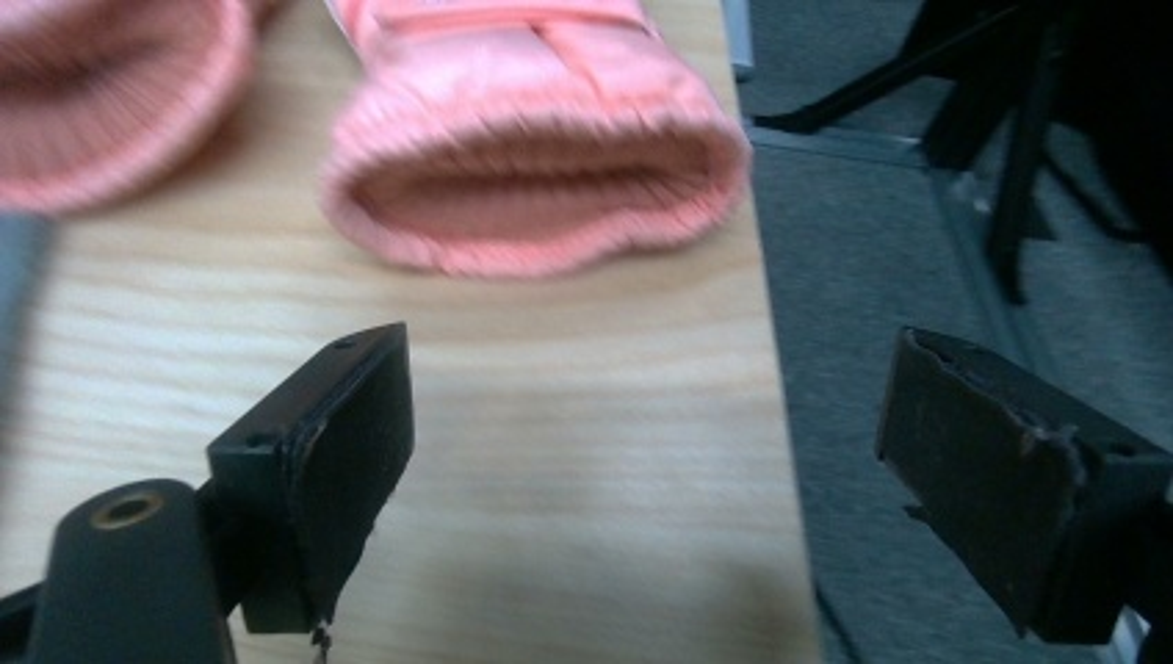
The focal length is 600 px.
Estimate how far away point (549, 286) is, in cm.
15.7
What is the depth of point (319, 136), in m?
0.184
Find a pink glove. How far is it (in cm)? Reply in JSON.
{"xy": [543, 150], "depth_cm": 13.0}
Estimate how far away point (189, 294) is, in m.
0.147
